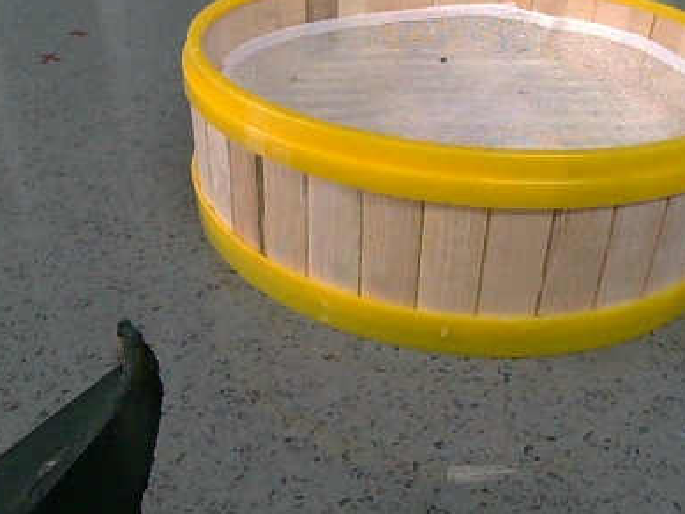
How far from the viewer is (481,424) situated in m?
0.19

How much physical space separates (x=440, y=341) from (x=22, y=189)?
0.18 meters

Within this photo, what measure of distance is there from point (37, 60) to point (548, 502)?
1.238 ft

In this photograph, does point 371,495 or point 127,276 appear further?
point 127,276

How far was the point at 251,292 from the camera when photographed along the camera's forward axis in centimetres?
23.6

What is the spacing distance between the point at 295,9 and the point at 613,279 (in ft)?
0.68

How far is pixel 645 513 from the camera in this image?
0.17 metres

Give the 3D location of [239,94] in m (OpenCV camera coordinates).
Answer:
(-0.030, -0.048, 0.208)

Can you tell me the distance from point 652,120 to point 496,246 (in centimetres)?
14.7

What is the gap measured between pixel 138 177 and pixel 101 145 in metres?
0.04

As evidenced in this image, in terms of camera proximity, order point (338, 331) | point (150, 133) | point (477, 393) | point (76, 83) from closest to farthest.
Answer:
point (477, 393) < point (338, 331) < point (150, 133) < point (76, 83)

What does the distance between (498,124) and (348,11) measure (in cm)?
11.2

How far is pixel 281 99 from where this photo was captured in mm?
299

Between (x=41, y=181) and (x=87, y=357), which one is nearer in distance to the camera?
(x=87, y=357)

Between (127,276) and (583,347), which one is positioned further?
(127,276)

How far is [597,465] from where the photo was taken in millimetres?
178

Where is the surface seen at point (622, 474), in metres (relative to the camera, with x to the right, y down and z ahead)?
(0.071, 0.055, 0.176)

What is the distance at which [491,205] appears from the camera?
0.18 m

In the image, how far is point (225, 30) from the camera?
28.4cm

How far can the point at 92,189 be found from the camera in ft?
0.95

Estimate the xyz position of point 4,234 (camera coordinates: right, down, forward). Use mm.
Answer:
(-122, -9, 262)

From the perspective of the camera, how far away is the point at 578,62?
13.40 inches

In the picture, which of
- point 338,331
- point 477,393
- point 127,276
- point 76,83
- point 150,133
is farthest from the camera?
point 76,83
